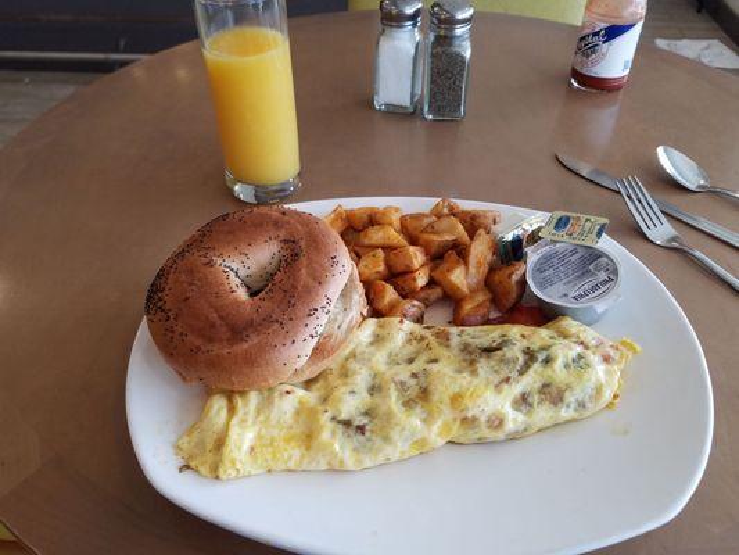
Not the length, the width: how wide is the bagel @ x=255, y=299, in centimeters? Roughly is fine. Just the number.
10

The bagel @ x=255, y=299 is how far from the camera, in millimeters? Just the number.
458

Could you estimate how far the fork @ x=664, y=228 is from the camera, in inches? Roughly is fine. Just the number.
22

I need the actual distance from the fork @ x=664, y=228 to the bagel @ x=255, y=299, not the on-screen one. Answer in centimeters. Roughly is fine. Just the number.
25

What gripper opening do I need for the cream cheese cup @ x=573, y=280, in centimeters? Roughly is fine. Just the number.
5

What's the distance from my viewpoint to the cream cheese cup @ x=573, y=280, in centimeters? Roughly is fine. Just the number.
51

